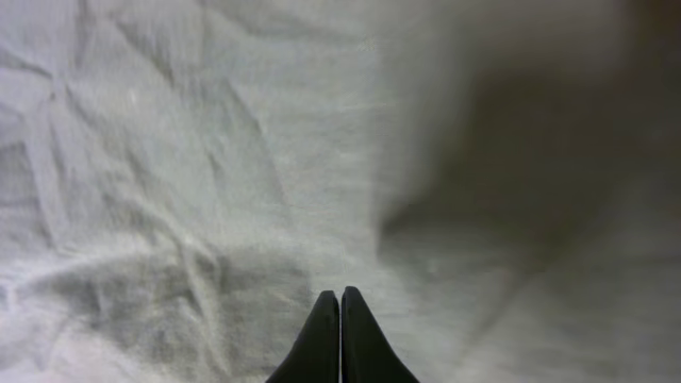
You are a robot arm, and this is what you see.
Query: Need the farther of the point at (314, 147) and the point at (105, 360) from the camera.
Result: the point at (105, 360)
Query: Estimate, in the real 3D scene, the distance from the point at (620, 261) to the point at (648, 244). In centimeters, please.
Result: ~1.0 cm
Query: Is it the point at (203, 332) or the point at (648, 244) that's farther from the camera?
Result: the point at (203, 332)
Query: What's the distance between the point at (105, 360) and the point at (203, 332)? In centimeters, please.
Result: ~7.7 cm
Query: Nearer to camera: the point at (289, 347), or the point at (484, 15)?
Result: the point at (484, 15)
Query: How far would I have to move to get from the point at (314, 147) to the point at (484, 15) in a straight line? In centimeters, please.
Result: ~7.3 cm
